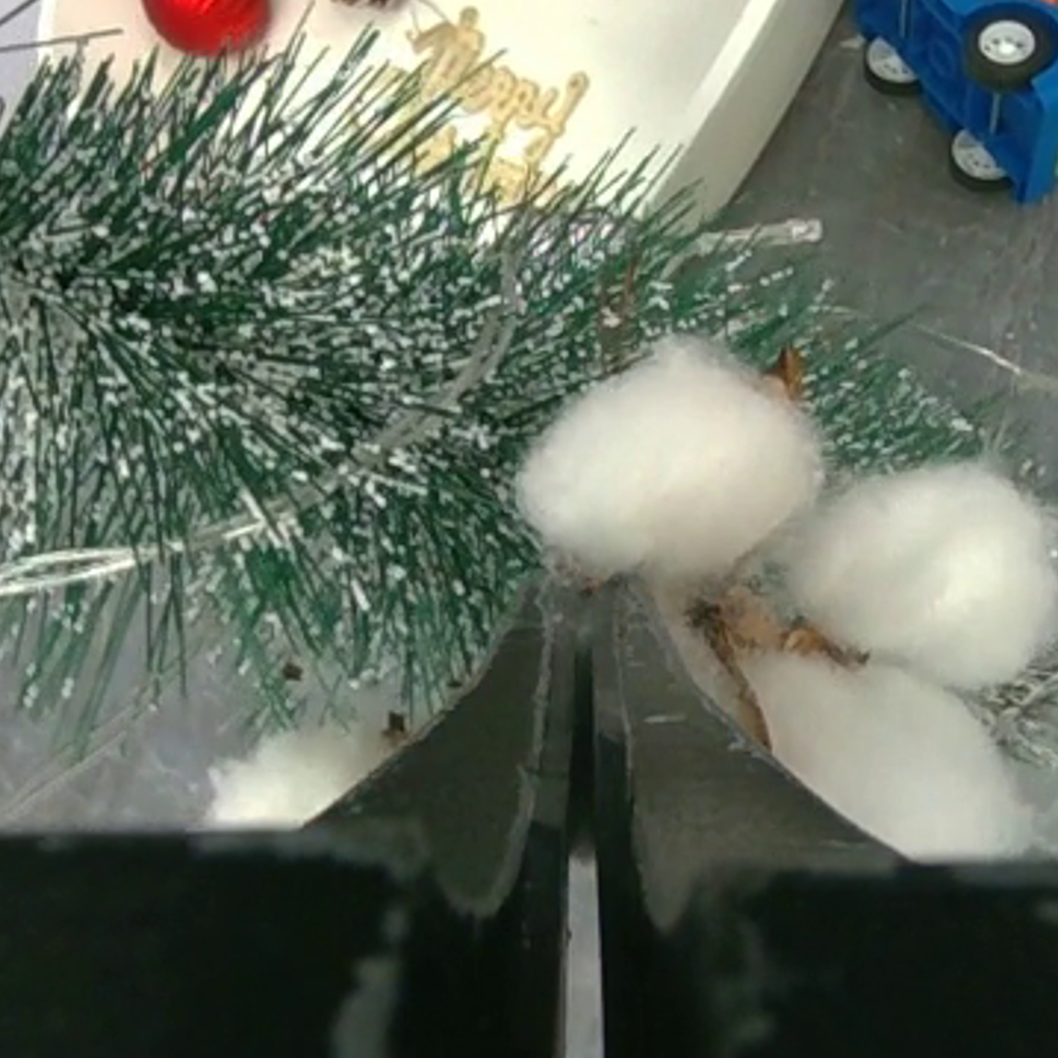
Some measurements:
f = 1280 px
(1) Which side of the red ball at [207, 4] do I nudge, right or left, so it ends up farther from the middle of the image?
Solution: right
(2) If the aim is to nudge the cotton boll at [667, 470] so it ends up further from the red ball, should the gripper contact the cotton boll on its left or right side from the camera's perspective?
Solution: left
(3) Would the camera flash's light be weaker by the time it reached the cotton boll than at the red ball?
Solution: no
